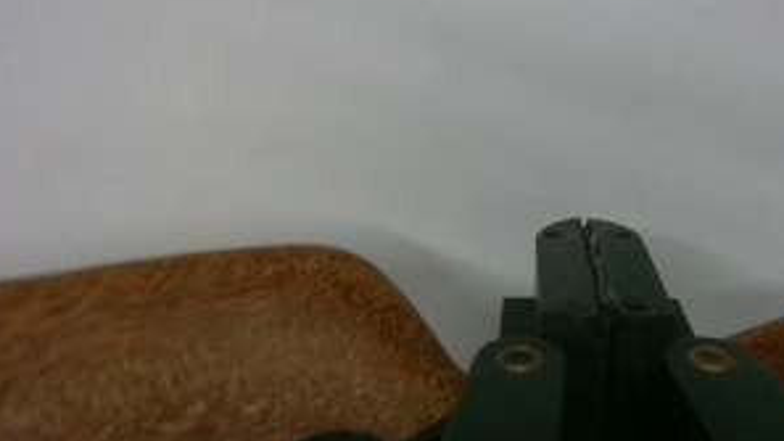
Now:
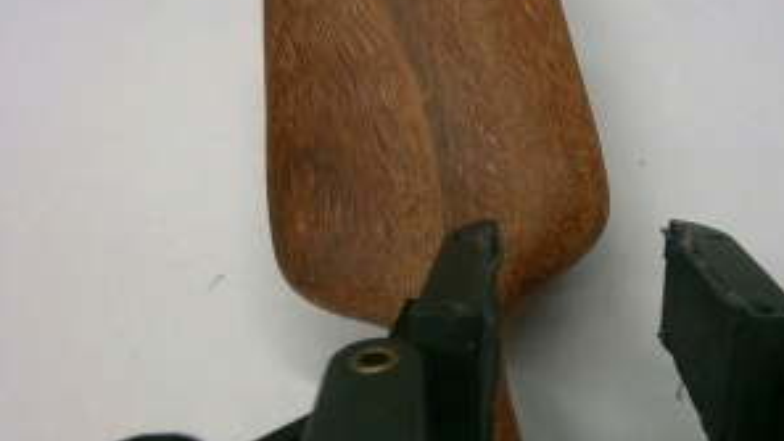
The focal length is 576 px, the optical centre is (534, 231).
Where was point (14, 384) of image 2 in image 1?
out of view
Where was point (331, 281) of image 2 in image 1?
moved
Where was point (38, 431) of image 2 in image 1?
out of view
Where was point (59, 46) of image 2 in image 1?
out of view
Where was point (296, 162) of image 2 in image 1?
moved
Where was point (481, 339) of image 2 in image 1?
on the gripper
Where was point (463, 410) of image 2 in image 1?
on the gripper
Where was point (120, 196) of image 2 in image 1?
out of view
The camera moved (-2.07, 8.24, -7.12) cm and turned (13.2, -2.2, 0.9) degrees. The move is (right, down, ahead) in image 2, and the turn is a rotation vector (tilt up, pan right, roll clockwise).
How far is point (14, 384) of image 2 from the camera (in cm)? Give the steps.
In image 1: out of view, so can't triangulate
Estimated depth ≈ 15.5 cm
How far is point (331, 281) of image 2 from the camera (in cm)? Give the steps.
In image 1: it moved, so can't triangulate
Estimated depth ≈ 12.4 cm
